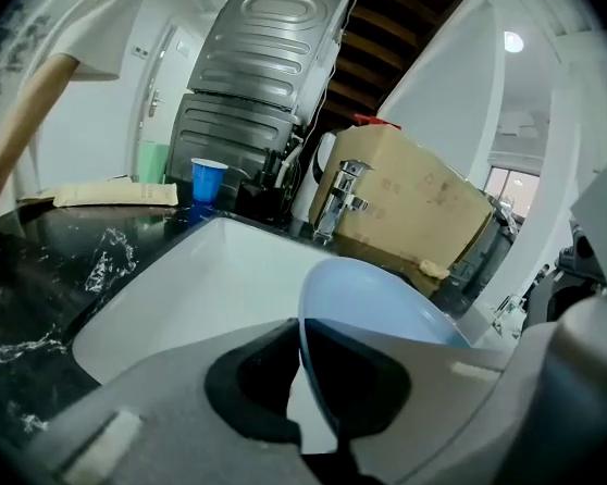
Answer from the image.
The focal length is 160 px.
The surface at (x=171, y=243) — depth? 6.6 inches
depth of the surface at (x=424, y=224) 16.4 inches
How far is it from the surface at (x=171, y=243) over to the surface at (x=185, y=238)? 1.2 inches
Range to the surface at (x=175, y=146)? 20.2 inches
